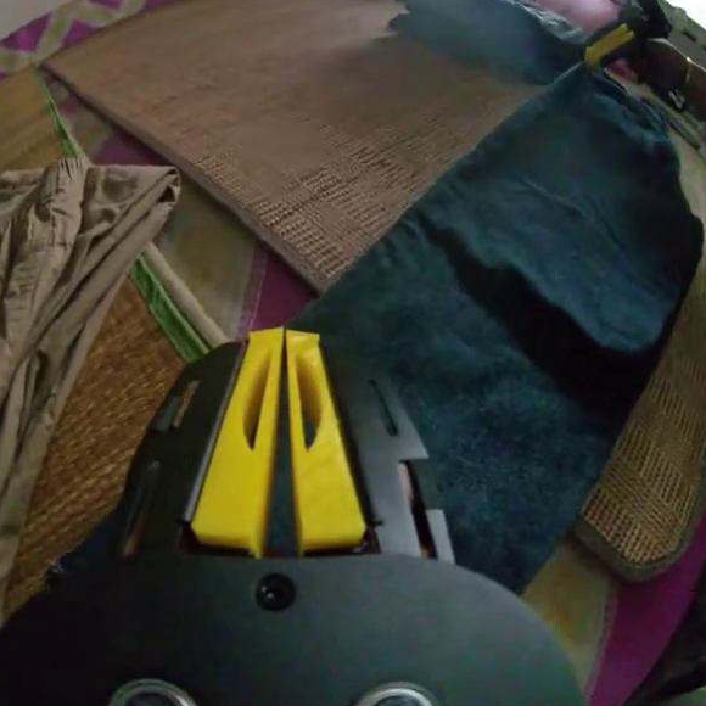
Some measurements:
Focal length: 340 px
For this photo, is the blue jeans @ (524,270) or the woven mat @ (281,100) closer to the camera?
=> The blue jeans
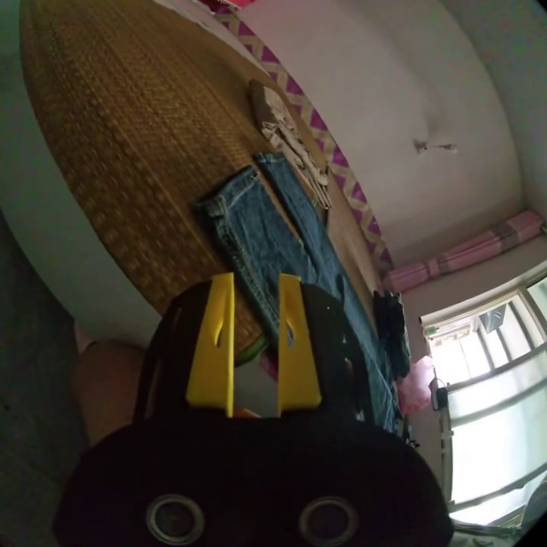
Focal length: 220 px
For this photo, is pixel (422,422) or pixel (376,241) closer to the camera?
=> Pixel (422,422)
